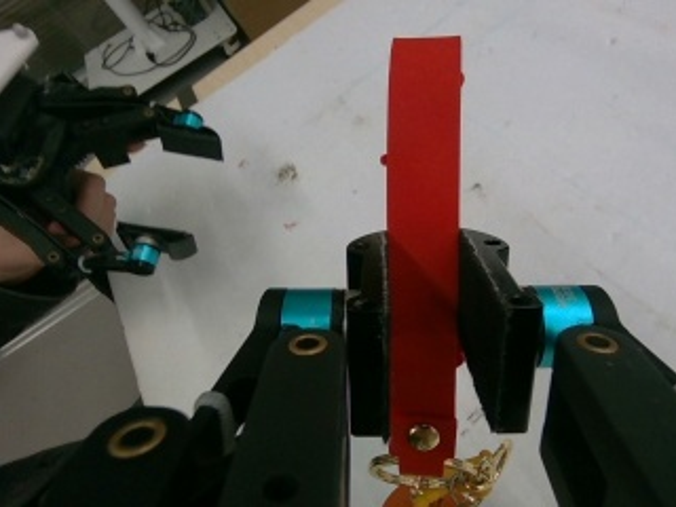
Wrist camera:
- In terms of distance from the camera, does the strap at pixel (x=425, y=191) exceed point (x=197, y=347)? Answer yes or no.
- No
